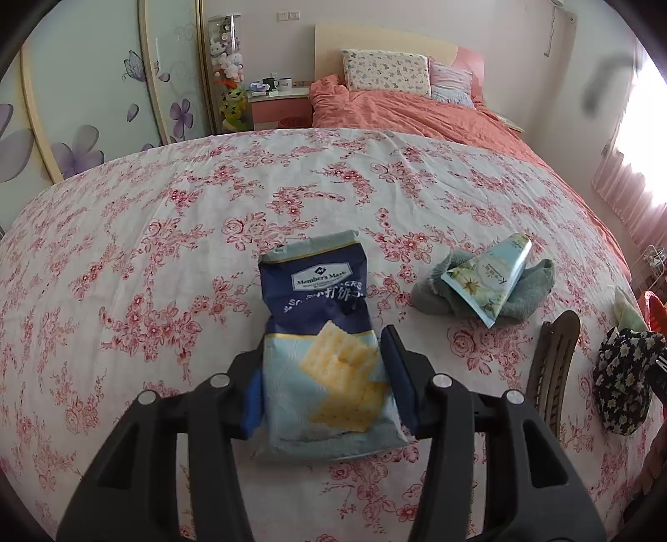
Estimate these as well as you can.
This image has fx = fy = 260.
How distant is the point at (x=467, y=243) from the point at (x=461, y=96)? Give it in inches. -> It comes to 84.6 inches.
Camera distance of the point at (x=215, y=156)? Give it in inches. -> 10.1 inches from the camera.
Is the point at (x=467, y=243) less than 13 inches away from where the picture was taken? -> yes
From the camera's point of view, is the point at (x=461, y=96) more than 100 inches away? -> no
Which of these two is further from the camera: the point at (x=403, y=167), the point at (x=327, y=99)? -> The point at (x=327, y=99) is the farther one.
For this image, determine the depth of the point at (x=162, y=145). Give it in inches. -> It's about 43.9 inches away.
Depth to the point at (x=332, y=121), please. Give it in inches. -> It's about 41.8 inches away.
